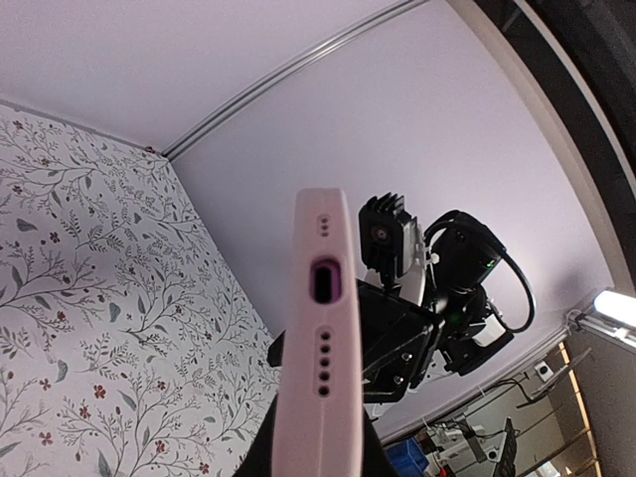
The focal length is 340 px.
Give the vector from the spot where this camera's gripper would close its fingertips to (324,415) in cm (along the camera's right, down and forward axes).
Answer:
(0.1, -2.2, -4.3)

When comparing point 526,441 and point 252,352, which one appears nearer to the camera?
point 252,352

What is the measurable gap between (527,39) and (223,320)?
2.706 m

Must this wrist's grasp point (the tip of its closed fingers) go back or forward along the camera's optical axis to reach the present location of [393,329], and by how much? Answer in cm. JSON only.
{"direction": "forward", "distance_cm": 13.4}

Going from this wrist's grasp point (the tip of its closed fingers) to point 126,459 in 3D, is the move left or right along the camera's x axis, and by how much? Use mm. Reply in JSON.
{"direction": "left", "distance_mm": 195}

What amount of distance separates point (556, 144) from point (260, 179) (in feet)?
7.681

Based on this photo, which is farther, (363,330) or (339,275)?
(363,330)

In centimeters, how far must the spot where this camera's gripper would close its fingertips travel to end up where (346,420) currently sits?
4.8

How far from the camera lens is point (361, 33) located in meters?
0.825

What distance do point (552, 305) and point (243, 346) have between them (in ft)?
2.723

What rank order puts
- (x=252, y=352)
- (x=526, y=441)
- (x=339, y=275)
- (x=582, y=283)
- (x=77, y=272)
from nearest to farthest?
(x=339, y=275)
(x=77, y=272)
(x=252, y=352)
(x=582, y=283)
(x=526, y=441)

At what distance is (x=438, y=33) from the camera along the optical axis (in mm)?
801

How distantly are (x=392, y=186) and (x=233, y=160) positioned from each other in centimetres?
42.0

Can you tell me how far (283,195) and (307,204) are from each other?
30.91 inches

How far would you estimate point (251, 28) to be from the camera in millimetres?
613

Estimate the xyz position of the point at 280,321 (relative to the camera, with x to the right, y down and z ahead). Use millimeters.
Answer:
(-89, 228, 858)

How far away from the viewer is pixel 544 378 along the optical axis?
2.429ft

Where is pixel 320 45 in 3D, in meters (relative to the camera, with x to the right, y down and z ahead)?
(0.015, -0.510, 0.821)

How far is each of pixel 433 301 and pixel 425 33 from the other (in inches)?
32.87

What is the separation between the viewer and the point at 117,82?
0.515 meters

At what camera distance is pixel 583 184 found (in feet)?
6.612

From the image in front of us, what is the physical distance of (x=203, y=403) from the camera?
43.3 centimetres

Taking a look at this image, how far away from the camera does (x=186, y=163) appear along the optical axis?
882 mm

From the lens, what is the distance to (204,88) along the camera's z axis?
2.374ft

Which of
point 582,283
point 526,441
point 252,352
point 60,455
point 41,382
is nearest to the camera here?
point 60,455

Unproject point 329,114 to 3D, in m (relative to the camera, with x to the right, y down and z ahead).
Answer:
(0.038, -0.309, 0.843)

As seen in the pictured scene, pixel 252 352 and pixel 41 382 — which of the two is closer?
pixel 41 382
